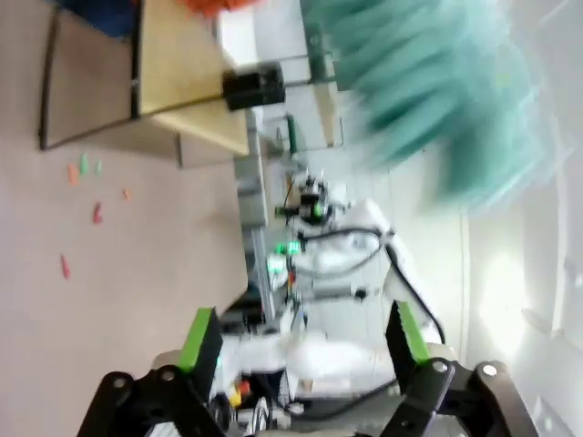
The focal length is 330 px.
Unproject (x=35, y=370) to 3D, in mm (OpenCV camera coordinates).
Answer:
(-281, 147, 249)

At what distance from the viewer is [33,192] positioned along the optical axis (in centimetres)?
28.7

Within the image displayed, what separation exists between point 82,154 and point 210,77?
0.226m

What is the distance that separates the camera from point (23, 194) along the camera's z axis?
27.1cm

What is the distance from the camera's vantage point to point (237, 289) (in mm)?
1018

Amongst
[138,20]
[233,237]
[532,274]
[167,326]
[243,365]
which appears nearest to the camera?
[138,20]

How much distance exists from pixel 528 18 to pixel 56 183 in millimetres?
2242

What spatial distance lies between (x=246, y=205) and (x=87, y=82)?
1.737 meters

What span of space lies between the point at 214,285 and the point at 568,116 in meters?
1.899

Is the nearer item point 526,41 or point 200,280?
point 200,280

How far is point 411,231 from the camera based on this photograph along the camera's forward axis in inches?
113.55

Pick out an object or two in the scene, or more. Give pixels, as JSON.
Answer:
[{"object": "blurred duster", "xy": [437, 91]}]

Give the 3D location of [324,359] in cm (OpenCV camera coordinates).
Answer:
(7.2, 34.1, 84.7)

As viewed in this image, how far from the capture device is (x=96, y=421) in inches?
2.72

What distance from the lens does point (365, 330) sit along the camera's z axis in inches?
118.84

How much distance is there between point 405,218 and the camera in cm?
288.6

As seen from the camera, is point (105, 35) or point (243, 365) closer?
point (105, 35)

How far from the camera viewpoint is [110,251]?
431 millimetres
